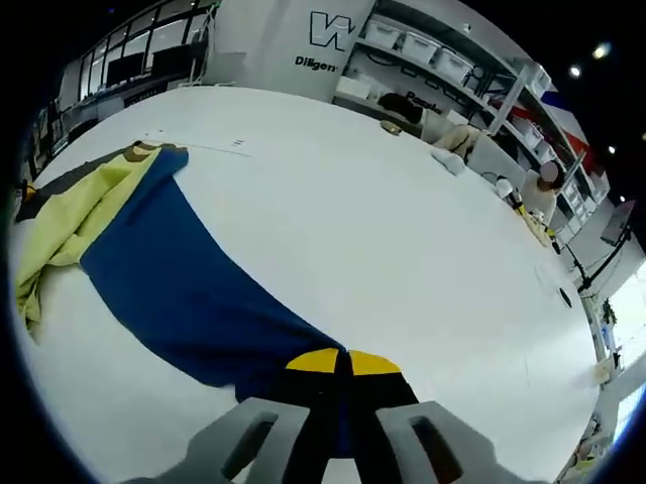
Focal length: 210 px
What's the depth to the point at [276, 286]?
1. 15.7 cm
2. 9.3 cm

1.

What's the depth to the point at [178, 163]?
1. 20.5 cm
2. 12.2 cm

1.

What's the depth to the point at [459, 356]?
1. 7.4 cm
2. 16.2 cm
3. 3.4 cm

2.

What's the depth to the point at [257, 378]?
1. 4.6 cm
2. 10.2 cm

2.

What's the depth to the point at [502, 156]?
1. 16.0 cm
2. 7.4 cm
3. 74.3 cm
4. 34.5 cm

3.

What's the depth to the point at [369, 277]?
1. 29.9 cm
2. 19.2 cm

2.

